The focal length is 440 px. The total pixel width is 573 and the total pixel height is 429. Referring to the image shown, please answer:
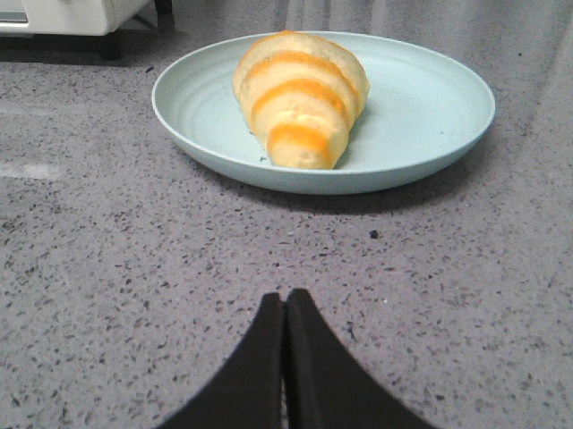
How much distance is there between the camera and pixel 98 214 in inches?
8.31

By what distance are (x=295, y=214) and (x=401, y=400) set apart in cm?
9.8

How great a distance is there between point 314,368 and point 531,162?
0.734 feet

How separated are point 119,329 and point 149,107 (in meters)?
0.185

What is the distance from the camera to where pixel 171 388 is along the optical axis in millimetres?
142

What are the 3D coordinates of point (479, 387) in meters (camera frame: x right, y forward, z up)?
(0.061, 0.143, -0.059)

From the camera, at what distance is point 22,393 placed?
0.460 ft

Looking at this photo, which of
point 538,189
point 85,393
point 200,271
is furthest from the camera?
point 538,189

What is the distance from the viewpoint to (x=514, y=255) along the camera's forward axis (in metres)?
0.191

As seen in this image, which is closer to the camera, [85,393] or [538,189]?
[85,393]

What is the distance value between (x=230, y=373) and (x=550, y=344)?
0.131 m

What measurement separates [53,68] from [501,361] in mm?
369

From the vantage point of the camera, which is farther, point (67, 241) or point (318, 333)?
point (67, 241)

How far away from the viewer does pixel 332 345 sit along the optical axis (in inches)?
3.37

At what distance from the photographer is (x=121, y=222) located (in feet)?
0.675

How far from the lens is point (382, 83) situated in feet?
1.068

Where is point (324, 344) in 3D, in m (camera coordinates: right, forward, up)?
(0.007, 0.086, -0.027)

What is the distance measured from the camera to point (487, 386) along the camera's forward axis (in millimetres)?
144

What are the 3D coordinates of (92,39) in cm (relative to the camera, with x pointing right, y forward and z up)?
(-16.0, 35.9, 13.4)

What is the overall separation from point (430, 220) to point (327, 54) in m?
0.116

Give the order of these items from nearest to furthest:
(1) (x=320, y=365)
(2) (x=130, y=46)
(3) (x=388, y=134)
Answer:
1. (1) (x=320, y=365)
2. (3) (x=388, y=134)
3. (2) (x=130, y=46)

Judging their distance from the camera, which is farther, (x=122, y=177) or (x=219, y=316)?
(x=122, y=177)

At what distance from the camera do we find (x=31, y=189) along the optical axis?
22.6 centimetres
